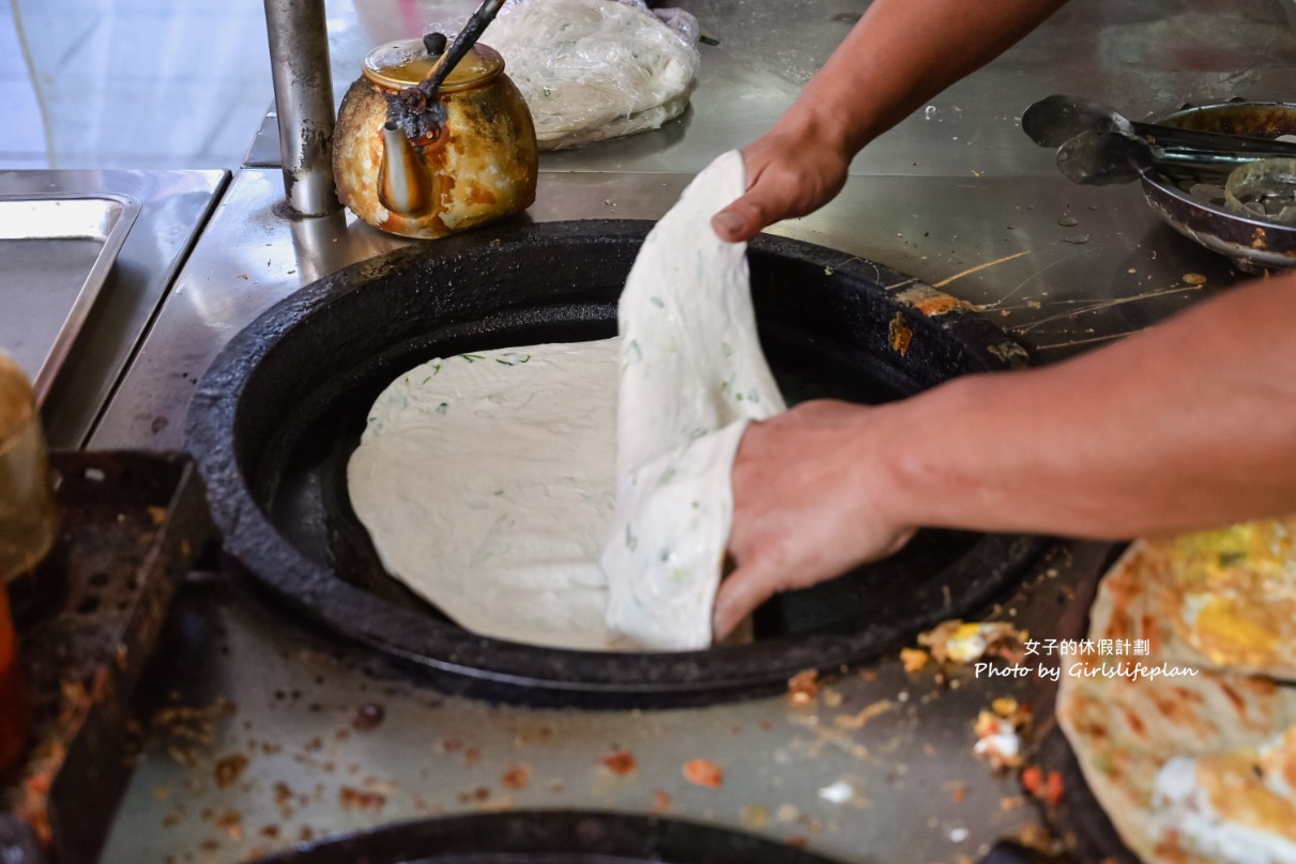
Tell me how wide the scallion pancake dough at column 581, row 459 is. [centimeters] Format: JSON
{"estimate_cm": 22.6}
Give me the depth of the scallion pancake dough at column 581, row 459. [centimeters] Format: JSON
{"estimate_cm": 95.8}
